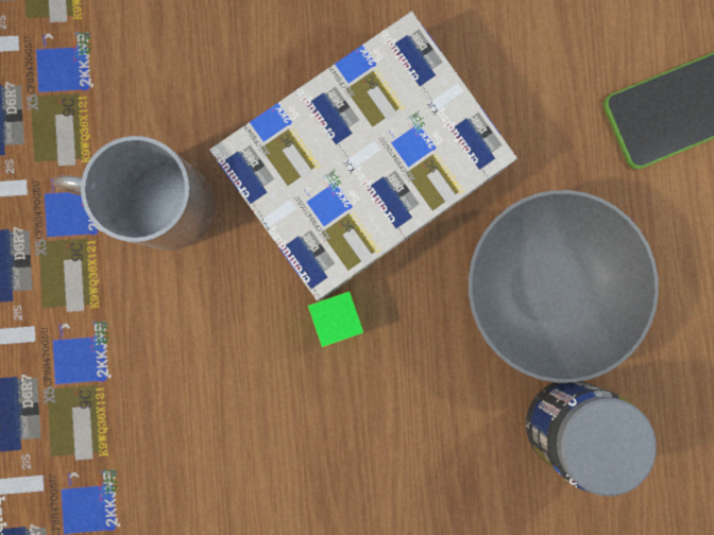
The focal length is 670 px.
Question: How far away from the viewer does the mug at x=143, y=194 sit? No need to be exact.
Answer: about 60 cm

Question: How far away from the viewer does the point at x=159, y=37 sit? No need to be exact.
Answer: about 61 cm

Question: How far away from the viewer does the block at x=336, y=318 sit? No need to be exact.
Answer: about 57 cm

